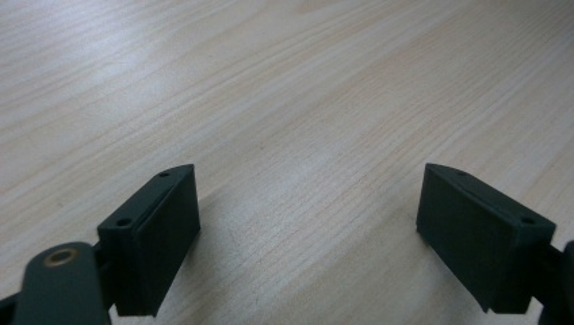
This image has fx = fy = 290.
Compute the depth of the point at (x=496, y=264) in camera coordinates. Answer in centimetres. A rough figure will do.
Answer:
6
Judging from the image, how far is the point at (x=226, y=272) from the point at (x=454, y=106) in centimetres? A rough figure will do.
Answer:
12
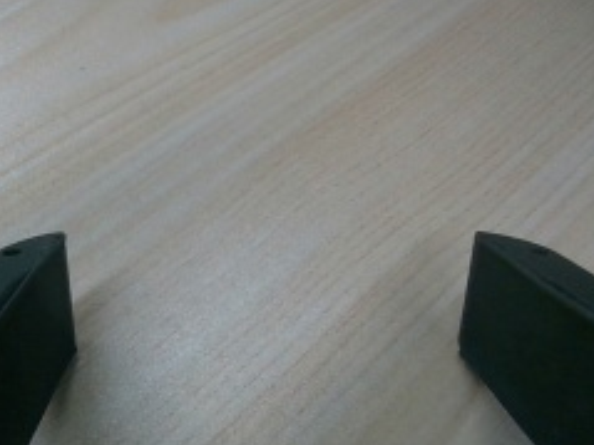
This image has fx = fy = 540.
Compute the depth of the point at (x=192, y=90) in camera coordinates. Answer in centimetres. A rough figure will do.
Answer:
13
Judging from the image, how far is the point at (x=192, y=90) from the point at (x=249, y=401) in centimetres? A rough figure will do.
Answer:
8
